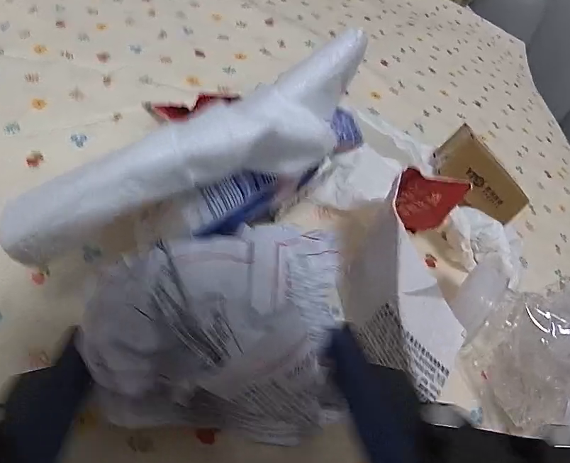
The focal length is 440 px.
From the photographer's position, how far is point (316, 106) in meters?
0.104

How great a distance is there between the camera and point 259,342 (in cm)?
9.8

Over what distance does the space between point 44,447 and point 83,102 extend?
16.4 centimetres

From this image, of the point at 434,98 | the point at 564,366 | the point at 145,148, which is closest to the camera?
the point at 145,148

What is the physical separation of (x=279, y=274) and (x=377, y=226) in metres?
0.052

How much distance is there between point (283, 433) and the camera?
0.390 ft

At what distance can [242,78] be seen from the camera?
0.766 ft

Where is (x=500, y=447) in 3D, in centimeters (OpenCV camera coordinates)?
(4.4, 4.1, 7.0)

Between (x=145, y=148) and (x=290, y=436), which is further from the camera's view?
(x=290, y=436)

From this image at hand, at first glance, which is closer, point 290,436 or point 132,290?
point 132,290

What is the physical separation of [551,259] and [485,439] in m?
0.203

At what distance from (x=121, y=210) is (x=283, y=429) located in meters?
0.077

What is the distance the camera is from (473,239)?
0.187 m

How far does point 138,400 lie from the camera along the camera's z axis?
100mm

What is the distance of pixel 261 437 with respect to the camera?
0.120m

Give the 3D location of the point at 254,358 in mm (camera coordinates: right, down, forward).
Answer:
(-6, 29, 98)

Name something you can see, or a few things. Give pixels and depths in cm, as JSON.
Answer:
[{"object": "red torn packet", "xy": [426, 198], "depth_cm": 16.1}, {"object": "white plastic bag", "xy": [196, 149], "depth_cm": 8.3}, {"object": "crumpled printed wrapper", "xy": [210, 326], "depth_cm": 9.7}, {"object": "small cardboard box", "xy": [483, 177], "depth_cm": 19.6}]

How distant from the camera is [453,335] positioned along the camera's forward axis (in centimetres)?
14.3
